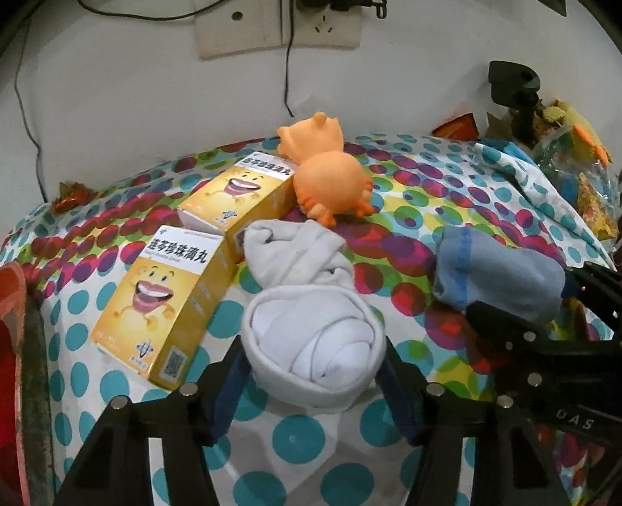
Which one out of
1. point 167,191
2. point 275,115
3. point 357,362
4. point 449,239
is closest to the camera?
point 357,362

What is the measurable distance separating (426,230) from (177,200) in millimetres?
216

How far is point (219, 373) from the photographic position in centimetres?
7.9

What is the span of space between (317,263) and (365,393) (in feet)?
0.226

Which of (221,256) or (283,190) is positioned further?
(283,190)

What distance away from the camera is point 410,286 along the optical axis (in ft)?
0.480

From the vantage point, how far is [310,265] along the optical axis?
0.122 meters

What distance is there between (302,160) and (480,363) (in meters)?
0.171

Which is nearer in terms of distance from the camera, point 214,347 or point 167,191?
point 214,347

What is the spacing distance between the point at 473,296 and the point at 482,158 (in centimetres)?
22.7

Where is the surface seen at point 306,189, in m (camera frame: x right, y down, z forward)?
(-0.003, -0.041, 0.159)

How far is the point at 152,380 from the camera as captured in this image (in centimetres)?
8.5

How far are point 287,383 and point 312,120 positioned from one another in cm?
15.3

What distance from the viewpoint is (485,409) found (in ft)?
0.184

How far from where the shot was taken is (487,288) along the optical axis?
0.118 m

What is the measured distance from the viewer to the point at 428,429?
0.179 ft

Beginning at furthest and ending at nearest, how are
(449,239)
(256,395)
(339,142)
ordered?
(339,142)
(449,239)
(256,395)

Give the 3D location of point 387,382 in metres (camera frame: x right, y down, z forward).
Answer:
(0.030, 0.050, 0.086)

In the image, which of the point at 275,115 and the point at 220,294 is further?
the point at 275,115

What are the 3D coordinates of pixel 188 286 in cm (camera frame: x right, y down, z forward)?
(-6.0, 1.6, 11.2)

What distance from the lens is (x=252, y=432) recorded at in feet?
0.305

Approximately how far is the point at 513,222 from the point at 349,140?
0.679ft

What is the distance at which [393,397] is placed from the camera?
7.7cm
